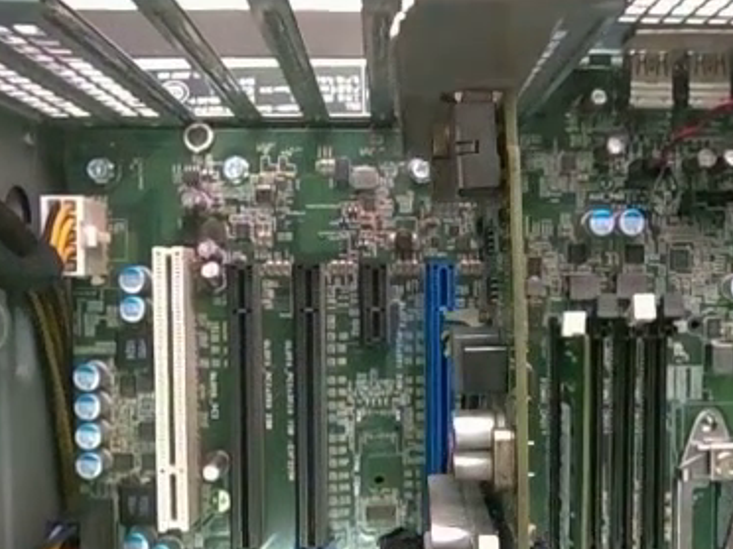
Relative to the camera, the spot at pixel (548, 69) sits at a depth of 0.18 m.
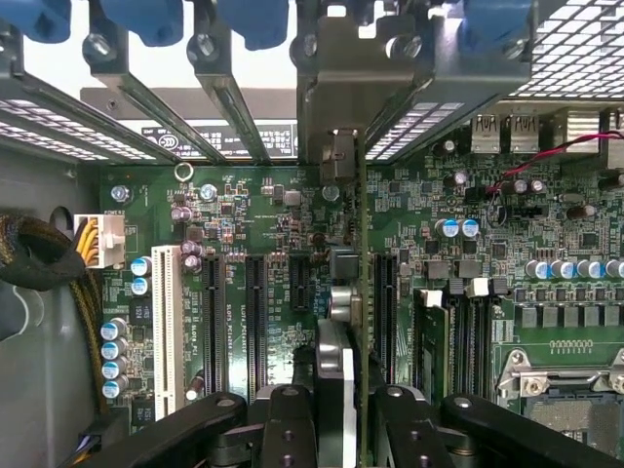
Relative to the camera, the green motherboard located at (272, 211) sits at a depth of 0.18 m.
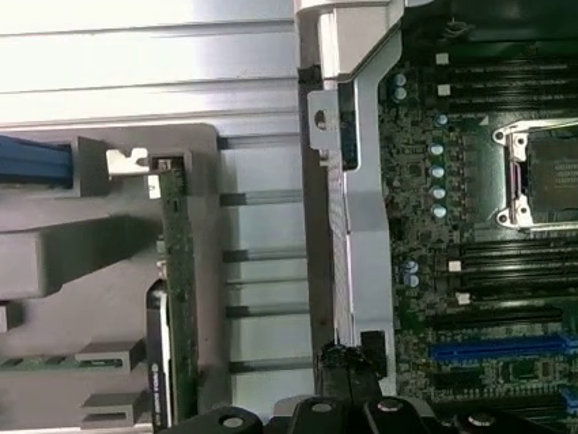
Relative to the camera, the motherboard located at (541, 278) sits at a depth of 0.35 m.
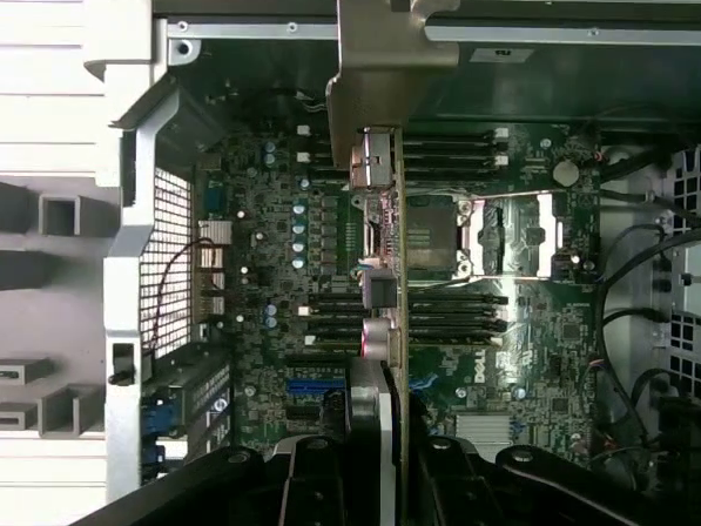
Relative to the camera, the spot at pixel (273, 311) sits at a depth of 0.35 m.
